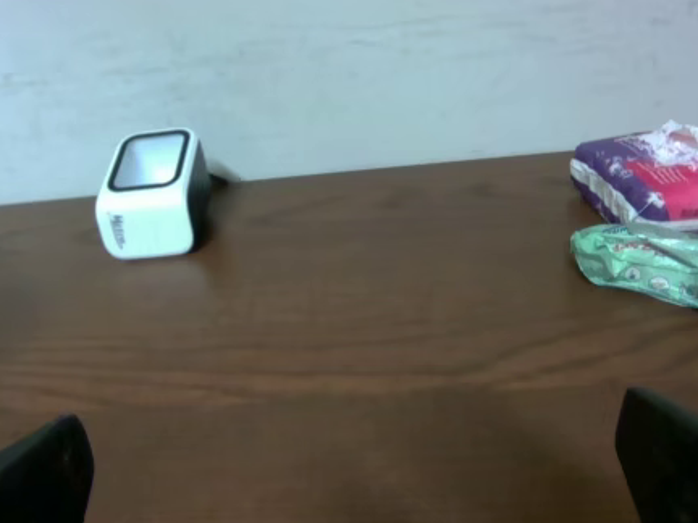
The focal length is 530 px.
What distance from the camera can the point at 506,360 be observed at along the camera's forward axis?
337mm

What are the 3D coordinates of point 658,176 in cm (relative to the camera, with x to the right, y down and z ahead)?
(23.7, -6.5, 40.4)

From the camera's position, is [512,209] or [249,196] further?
[249,196]

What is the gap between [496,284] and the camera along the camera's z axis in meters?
0.406

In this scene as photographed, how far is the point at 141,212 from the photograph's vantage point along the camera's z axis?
0.472 meters

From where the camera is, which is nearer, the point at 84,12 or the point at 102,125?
the point at 84,12

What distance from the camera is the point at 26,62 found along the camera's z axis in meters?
0.569

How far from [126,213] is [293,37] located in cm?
25.0

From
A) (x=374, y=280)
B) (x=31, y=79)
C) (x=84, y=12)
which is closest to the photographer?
(x=374, y=280)

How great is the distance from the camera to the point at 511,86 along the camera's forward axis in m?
0.563

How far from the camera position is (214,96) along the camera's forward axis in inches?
22.90

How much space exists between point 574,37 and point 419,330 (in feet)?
1.206

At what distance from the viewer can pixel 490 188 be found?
0.547 m

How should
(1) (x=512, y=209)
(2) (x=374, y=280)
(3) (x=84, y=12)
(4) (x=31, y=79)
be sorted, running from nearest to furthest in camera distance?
1. (2) (x=374, y=280)
2. (1) (x=512, y=209)
3. (3) (x=84, y=12)
4. (4) (x=31, y=79)

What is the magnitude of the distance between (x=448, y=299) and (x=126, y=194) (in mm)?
304

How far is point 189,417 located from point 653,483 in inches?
11.36

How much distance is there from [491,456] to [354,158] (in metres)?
0.410

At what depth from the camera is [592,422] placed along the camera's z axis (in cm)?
29.1

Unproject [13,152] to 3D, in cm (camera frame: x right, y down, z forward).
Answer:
(-41.2, -13.4, 63.0)

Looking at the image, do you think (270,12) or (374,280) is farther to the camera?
(270,12)

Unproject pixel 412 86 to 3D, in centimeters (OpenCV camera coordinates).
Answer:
(6.9, -19.0, 56.7)

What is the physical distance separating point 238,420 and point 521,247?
0.888 ft

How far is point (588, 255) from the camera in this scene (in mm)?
375
